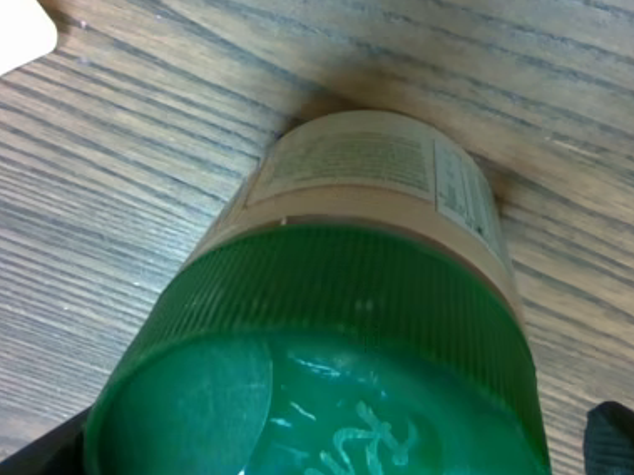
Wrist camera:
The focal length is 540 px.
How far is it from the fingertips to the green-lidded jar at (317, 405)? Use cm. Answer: About 3.2 centimeters straight-line.
